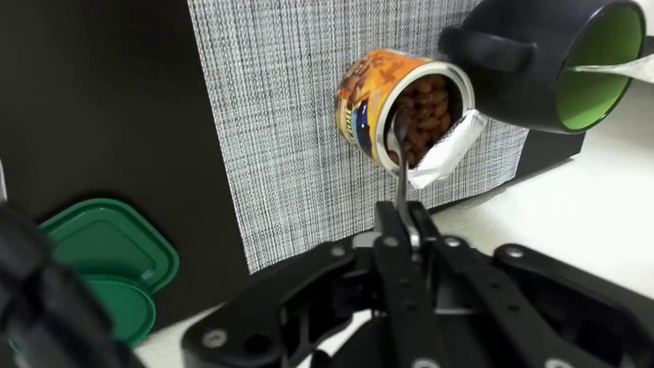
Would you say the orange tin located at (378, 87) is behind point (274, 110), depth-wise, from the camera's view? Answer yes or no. No
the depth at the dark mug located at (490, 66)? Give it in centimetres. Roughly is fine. 25 cm
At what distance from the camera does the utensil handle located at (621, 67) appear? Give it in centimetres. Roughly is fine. 26 cm
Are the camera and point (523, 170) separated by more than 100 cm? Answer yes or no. No
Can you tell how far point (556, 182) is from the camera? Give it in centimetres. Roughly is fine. 46 cm
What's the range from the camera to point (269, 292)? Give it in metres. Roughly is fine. 0.10 m
